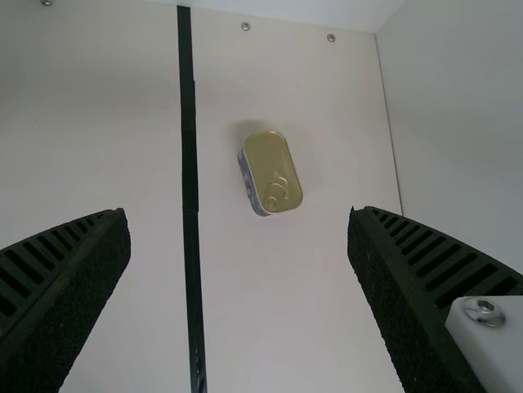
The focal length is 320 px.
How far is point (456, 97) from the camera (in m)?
0.392
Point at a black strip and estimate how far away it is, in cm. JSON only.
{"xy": [189, 163], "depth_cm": 40.8}
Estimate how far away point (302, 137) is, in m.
0.460
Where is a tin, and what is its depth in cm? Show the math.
Position in the image: (264, 157)
Edges: (256, 134), (280, 212)
Size in the image = √((280 - 256)² + (212 - 134)²) = 82 px
Real size ≈ 9.8 cm
Depth = focal length · real size / size in the image = 320 · 9.8 / 82 = 38.2 cm
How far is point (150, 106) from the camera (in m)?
0.408
